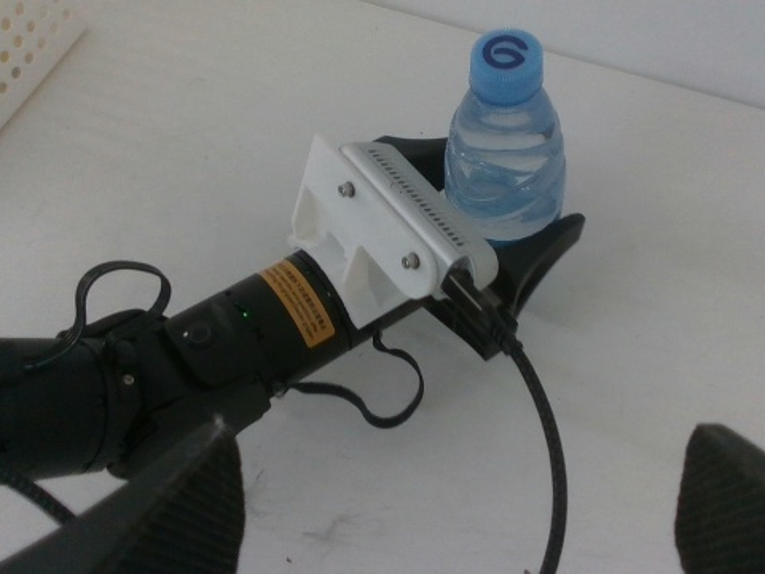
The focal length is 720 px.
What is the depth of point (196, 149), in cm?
51.5
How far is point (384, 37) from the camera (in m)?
0.560
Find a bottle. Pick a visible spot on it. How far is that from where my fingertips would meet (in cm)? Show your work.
Where the fingertips would meet: pixel (454, 485), depth ≈ 11.9 cm
Bottle: pixel (504, 150), depth ≈ 34.0 cm
Forward = object depth - fingertip depth = 34.0 - 11.9 = 22.1 cm
Right of the fingertips ≈ 3.7 cm
Down from the fingertips ≈ -9.8 cm
Straight-line distance = √(forward² + right² + down²) = √(22.1² + 3.7² + (-9.8)²) = 24.5 cm
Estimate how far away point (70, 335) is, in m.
0.275
